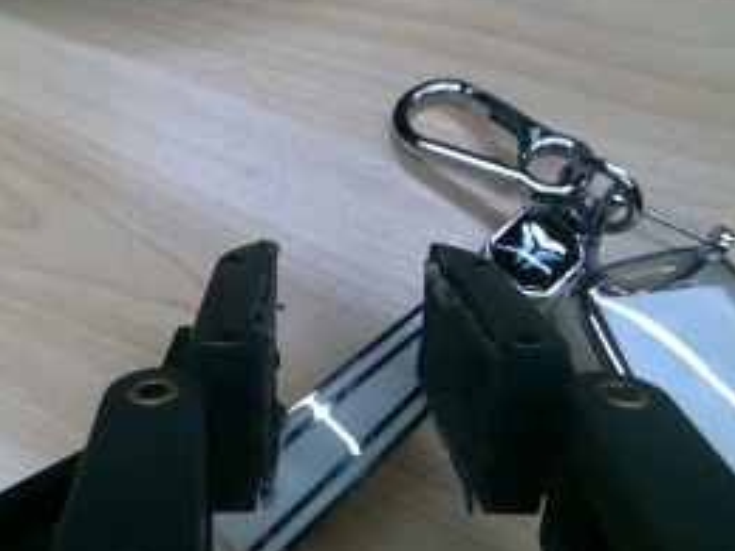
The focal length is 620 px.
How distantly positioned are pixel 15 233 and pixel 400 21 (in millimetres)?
106

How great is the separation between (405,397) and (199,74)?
9.7cm

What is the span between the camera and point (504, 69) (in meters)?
0.154

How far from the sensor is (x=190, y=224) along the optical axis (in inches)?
5.27

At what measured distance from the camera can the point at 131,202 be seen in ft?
0.442

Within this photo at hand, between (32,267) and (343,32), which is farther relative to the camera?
(343,32)

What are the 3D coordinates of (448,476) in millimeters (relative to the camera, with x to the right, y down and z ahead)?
(15, 38, 119)

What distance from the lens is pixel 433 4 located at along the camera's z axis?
6.27 inches

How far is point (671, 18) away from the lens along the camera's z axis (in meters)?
0.163

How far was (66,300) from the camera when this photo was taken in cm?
12.6

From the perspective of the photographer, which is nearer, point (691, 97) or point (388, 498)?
point (388, 498)

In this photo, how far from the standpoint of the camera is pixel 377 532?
11.5 centimetres

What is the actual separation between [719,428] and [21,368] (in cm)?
12.6

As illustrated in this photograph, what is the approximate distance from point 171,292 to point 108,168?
0.115ft

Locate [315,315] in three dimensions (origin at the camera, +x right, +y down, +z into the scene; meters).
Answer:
(-0.011, 0.008, 0.129)

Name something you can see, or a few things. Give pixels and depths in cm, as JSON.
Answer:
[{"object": "small black emblem", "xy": [538, 250], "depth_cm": 12.7}, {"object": "glossy flat key fob", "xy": [691, 360], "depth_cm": 11.0}, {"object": "silver carabiner clip", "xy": [473, 128], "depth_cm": 14.7}]

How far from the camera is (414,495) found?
4.63 inches

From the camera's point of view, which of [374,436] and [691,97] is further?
[691,97]
